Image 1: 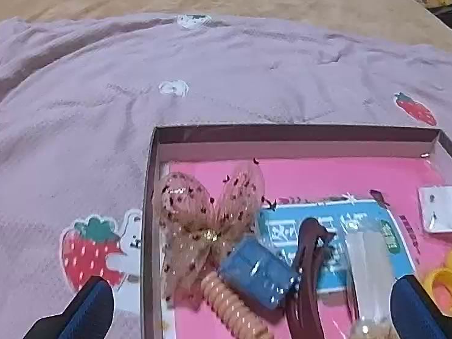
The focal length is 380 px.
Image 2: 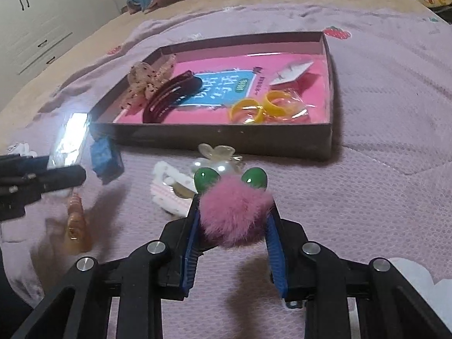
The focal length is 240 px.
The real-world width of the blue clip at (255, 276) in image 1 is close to 4.4 cm.
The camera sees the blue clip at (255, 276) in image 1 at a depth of 22.6 cm.
